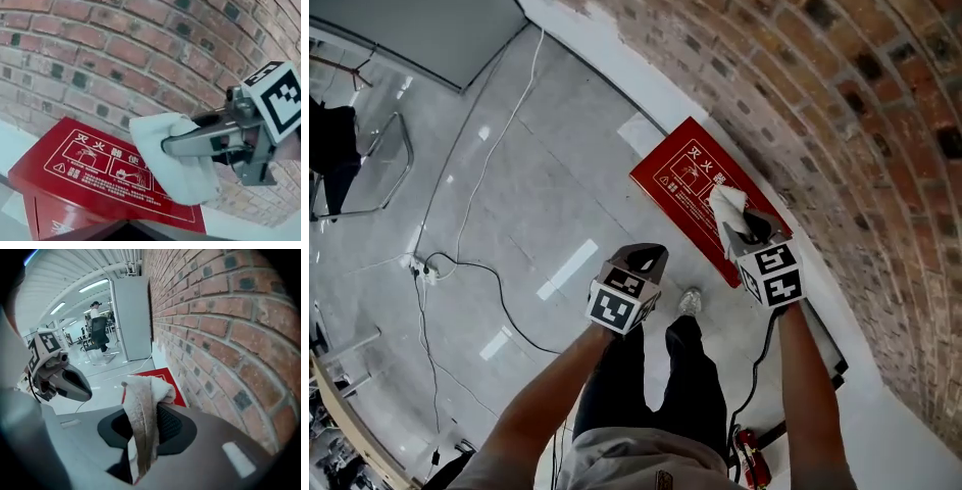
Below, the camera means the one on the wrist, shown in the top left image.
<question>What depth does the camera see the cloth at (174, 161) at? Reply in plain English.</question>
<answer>About 7.6 inches.</answer>
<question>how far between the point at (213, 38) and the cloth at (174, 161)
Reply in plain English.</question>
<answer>It's about 13.7 inches.</answer>
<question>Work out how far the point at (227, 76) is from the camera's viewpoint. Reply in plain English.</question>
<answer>Depth: 15.4 inches.</answer>
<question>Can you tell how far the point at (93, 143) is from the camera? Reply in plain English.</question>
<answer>It's roughly 10.5 inches from the lens.</answer>
